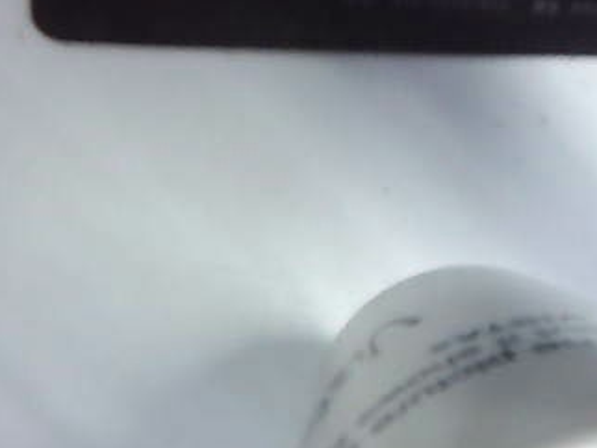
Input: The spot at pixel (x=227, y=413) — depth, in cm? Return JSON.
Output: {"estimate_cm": 23.6}
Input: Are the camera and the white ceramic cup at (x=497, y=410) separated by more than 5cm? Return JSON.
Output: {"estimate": true}
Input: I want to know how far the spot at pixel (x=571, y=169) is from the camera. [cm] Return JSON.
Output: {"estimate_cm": 28.7}
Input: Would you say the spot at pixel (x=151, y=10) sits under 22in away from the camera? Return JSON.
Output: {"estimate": true}
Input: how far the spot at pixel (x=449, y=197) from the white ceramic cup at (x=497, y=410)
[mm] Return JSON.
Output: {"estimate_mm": 179}
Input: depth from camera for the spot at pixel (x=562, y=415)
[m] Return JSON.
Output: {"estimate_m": 0.091}
